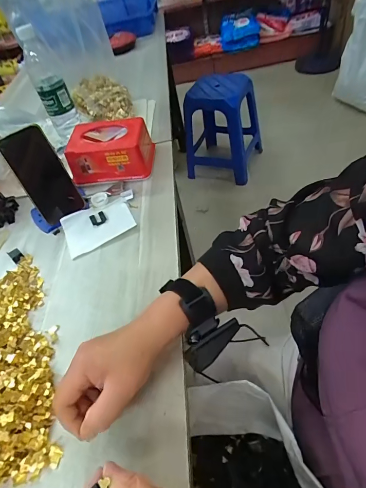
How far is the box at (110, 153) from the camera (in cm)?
61.3
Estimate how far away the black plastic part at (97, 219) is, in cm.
54.8
